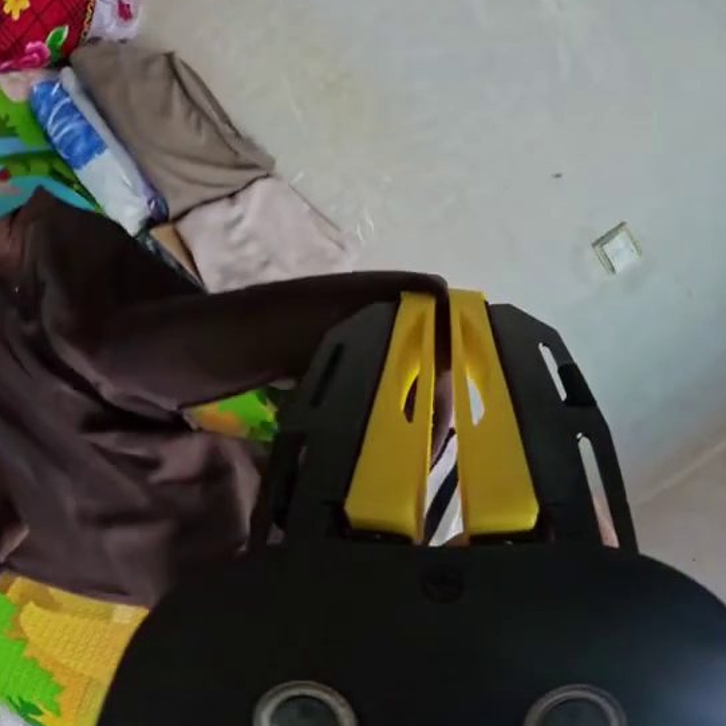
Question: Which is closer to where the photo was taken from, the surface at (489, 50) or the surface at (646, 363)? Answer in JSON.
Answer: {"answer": "surface at (489, 50)"}

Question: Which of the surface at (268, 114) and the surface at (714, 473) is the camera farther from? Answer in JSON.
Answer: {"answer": "surface at (714, 473)"}

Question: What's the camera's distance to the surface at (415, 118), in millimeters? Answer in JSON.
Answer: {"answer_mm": 753}

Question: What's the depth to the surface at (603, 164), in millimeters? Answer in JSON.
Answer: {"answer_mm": 713}

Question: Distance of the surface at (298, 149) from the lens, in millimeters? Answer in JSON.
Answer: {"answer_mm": 847}

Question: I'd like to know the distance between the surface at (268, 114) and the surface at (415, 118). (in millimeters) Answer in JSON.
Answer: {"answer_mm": 377}

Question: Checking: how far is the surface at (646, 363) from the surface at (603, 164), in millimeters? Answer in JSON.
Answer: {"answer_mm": 688}

